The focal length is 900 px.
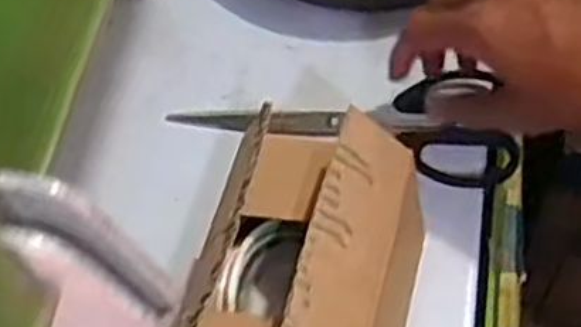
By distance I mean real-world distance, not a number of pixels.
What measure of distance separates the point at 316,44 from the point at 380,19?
0.042 metres

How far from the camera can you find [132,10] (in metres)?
0.576

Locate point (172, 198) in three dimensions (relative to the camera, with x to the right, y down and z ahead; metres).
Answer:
(-0.066, 0.019, 0.511)

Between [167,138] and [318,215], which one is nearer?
[318,215]

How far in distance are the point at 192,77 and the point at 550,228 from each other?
0.457 meters

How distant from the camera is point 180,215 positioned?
509 mm

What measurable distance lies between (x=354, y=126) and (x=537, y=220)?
51.5 cm

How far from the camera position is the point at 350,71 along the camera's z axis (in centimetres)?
53.6

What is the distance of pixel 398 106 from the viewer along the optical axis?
0.518 metres

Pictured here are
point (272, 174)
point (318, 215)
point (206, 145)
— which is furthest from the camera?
point (206, 145)

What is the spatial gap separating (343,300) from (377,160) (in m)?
0.064

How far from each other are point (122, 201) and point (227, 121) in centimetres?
7.4

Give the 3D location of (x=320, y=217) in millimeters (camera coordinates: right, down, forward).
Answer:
(12, 21, 363)

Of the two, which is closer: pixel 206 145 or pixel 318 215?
pixel 318 215

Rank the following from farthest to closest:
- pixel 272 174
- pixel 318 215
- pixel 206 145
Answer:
pixel 206 145 > pixel 272 174 > pixel 318 215

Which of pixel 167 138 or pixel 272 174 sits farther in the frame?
pixel 167 138

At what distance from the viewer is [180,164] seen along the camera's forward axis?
51.7cm

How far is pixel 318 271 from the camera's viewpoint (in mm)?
352

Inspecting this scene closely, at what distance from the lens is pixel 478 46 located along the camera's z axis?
417 mm

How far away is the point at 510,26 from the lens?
0.405 m

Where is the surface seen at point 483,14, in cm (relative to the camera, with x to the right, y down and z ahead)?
(9.1, -7.0, 41.3)

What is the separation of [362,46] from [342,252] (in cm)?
20.8

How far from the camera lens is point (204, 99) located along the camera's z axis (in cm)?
53.6
